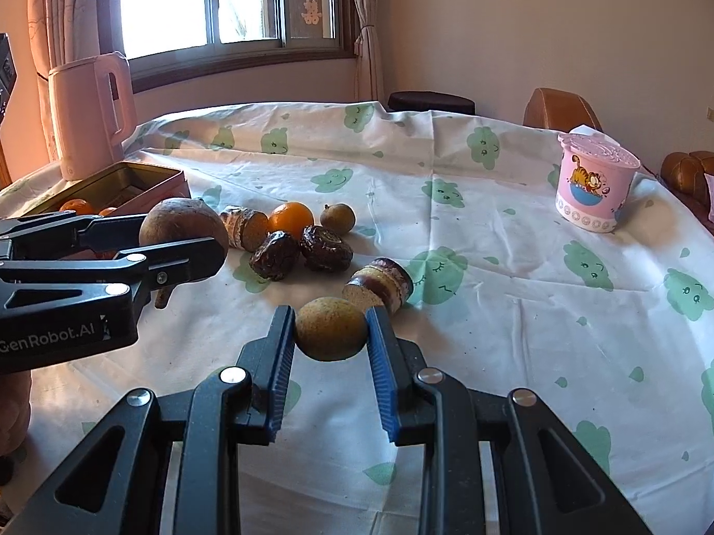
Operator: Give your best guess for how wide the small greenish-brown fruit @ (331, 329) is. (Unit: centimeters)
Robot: 2.5
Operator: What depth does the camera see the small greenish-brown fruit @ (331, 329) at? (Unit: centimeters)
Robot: 10.4
